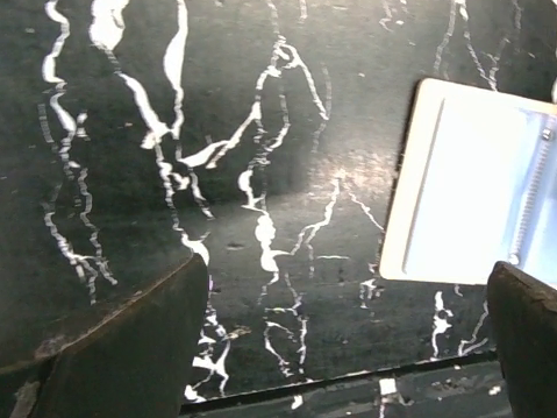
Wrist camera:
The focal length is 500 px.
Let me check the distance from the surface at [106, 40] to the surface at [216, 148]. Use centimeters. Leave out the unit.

6.1

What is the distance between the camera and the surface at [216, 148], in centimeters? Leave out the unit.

23.2

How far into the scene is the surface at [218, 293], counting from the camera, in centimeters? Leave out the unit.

25.3

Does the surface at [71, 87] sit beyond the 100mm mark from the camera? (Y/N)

Y.

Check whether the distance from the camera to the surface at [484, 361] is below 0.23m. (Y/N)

N.

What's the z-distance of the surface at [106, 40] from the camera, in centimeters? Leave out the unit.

21.4

